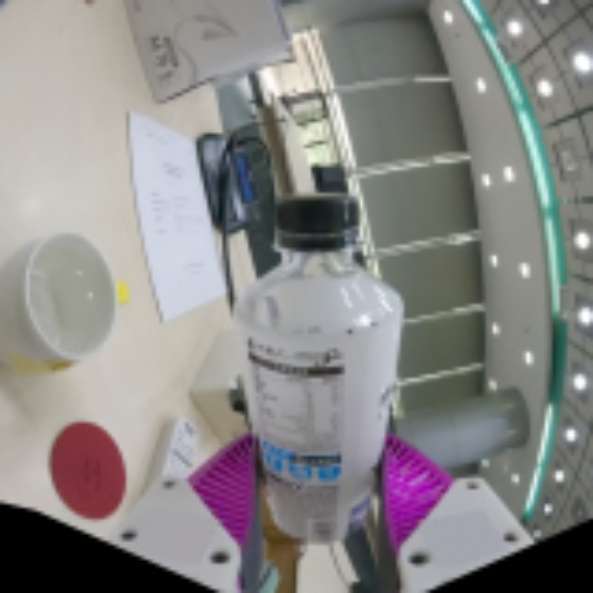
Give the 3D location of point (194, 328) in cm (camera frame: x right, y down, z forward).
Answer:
(-14.9, 4.4, 45.5)

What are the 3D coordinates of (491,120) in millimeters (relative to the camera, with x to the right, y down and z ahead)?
(2401, -2295, 3098)

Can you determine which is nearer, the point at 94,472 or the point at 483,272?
the point at 94,472

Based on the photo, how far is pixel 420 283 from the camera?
5276 millimetres

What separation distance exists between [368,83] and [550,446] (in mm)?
5806

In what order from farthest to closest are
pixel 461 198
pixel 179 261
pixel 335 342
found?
pixel 461 198 > pixel 179 261 > pixel 335 342

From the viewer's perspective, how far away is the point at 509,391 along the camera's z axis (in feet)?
13.15

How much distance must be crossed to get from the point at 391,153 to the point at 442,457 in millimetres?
4622

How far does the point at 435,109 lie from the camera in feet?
13.44

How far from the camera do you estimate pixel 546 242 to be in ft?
8.77

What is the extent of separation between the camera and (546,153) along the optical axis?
2.19 metres

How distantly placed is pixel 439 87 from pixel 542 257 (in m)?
3.14

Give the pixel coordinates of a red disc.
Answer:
(90, 461)

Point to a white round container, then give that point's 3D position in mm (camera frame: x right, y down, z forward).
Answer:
(57, 298), at (-187, -1, 199)

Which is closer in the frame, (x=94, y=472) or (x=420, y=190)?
(x=94, y=472)

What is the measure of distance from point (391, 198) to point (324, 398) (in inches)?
204.76

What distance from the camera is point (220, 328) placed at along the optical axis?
0.53 m

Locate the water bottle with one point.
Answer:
(316, 361)

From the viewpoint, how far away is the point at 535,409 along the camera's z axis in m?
3.32

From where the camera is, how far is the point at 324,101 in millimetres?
4172
